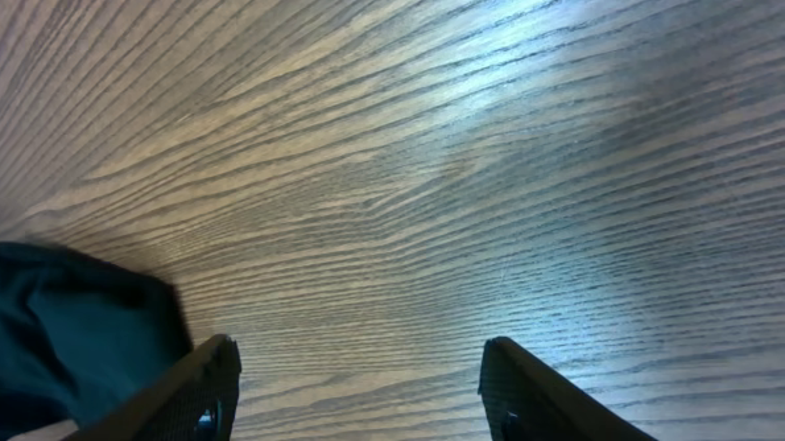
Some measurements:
Horizontally, the black fabric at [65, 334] is offset from the gripper to the left.
The remaining forward travel before the fingers are even with the black fabric is 162 mm.
